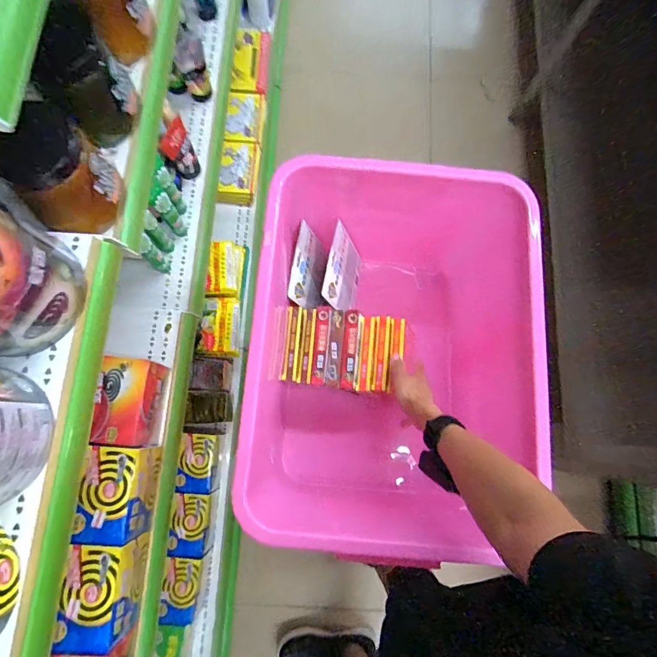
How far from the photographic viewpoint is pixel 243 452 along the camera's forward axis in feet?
1.72

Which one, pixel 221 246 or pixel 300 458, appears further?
pixel 221 246

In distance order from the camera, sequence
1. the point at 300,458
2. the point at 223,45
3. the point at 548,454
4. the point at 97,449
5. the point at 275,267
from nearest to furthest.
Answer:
1. the point at 548,454
2. the point at 97,449
3. the point at 275,267
4. the point at 300,458
5. the point at 223,45

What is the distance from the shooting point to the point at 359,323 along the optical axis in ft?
2.43

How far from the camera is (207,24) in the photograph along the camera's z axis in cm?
101.5

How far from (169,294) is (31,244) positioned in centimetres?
46.5

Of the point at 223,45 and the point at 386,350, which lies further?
the point at 223,45

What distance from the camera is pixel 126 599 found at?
0.60 metres

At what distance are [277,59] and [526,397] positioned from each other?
1482 millimetres

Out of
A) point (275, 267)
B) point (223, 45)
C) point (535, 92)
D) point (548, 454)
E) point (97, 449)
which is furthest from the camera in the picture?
point (535, 92)

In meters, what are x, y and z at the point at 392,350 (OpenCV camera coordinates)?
(0.112, 0.039, 0.727)

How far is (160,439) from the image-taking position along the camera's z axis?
711 mm

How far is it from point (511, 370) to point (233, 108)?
119.9cm

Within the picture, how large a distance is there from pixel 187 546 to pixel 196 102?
1.01m

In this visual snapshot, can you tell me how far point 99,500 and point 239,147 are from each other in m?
1.06

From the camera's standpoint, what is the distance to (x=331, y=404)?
857 mm

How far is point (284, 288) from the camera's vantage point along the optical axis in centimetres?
72.3

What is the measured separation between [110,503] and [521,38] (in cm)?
234.9

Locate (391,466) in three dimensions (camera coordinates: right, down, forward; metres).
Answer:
(0.129, 0.280, 0.850)

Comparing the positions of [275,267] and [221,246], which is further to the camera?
[221,246]

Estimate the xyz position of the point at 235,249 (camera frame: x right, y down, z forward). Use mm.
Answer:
(-259, -220, 1165)

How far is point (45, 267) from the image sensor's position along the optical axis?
386 mm

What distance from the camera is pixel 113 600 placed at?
57.8 centimetres
